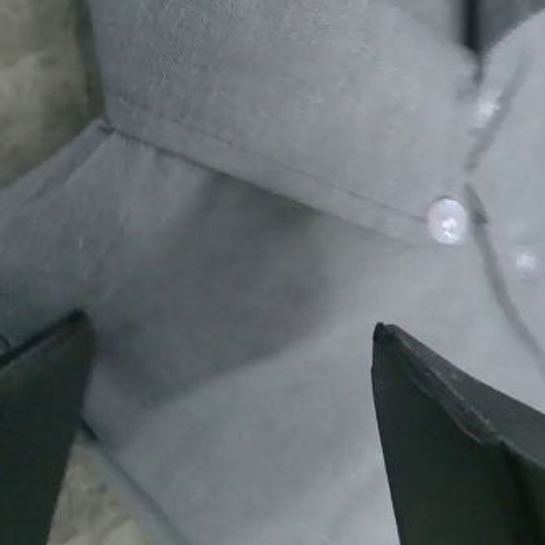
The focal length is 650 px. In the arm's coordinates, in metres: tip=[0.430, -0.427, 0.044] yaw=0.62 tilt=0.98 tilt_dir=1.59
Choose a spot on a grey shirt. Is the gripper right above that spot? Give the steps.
Grey shirt: at (507, 72)
Where the gripper would land: (172, 318)
Error right in the picture ≈ 0.146 m
Error up in the picture ≈ 0.076 m
Picture right, in the arm's axes = (cos(yaw), sin(yaw)) = (cos(0.62), sin(0.62)) = (0.814, 0.581)
Picture up, in the arm's axes = (-sin(yaw), cos(yaw)) = (-0.581, 0.814)
Move = error right × picture right + error up × picture up = 0.146 × (0.814, 0.581) + 0.076 × (-0.581, 0.814) = (0.075, 0.147) m
New position = tip + move = (0.430, -0.427) + (0.075, 0.147) = (0.505, -0.280) m
Length of the move = √(0.075² + 0.147²) = 0.165 m
Lined up (within 0.02 m)? 0.165 ≥ 0.02, so no
